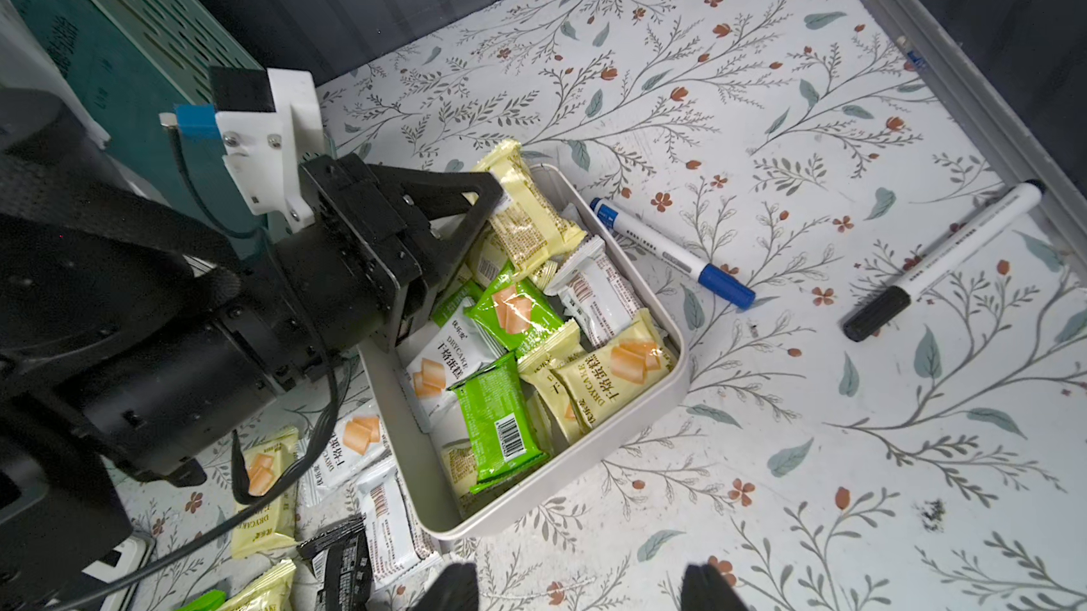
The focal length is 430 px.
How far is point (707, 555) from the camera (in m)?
0.256
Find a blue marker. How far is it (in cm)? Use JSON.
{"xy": [674, 250], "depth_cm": 31.2}
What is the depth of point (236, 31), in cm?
49.4
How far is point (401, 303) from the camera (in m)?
0.217
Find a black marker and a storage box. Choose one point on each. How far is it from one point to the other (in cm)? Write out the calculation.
Black marker: at (939, 269), depth ~ 26.3 cm
Storage box: at (536, 486), depth ~ 25.3 cm
Difference in the image plane ~ 27.3 cm
Depth difference = 26.3 - 25.3 = 1.0 cm
Total distance = sqrt(difference in the image plane**2 + depth difference**2) = sqrt(27.3**2 + 1.0**2) = 27.3 cm
